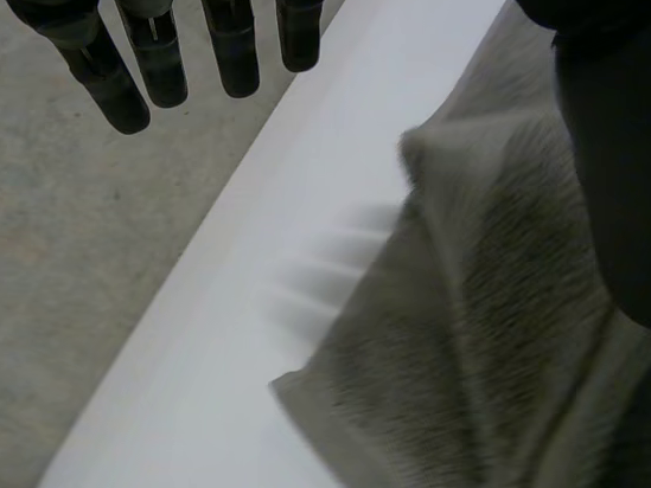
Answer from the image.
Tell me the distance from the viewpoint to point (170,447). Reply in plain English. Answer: From the lens, point (170,447) is about 29.7 cm away.
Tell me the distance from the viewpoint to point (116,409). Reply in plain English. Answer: From the lens, point (116,409) is about 42.8 cm away.
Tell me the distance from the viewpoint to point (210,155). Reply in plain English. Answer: From the lens, point (210,155) is about 57.9 cm away.
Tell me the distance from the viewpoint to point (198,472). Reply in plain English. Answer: From the lens, point (198,472) is about 25.7 cm away.
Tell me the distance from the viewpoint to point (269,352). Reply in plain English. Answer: From the lens, point (269,352) is about 27.0 cm away.
